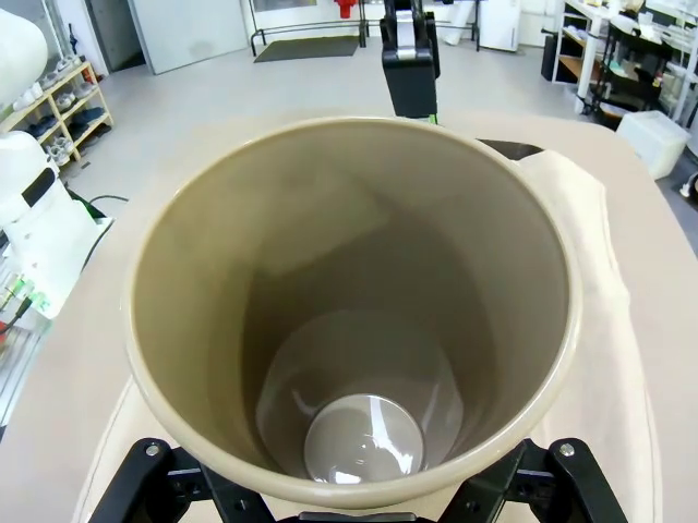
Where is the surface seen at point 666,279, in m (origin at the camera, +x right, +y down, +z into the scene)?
(0.265, 0.007, 0.261)

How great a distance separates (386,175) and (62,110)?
3.116 m

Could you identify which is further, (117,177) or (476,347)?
(117,177)

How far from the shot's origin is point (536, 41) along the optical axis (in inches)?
117.27

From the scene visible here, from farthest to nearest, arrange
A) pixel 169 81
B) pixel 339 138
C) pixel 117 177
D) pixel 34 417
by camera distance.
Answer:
pixel 169 81, pixel 117 177, pixel 34 417, pixel 339 138

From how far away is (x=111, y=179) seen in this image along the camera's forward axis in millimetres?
2062

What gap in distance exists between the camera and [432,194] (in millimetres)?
117

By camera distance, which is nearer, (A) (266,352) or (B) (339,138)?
(B) (339,138)

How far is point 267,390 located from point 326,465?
1.66 inches

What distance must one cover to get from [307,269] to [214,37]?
4.027 m

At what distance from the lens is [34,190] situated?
1.198 feet

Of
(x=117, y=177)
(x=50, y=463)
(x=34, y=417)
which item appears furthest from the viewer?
(x=117, y=177)

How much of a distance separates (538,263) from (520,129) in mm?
389

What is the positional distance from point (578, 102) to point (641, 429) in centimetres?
265.9

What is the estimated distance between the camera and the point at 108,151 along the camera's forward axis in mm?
2323

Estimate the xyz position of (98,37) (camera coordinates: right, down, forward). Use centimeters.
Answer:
(-302.0, -276.4, 339.8)

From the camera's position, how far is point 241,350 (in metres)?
0.127

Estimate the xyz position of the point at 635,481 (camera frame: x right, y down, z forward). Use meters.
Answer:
(0.165, 0.123, 0.166)

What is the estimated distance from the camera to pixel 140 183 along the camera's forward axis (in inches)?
78.06

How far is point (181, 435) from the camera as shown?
60 millimetres

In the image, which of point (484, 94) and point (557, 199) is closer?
point (557, 199)

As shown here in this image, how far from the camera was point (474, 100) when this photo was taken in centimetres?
231.4

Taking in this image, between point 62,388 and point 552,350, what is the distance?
331 mm
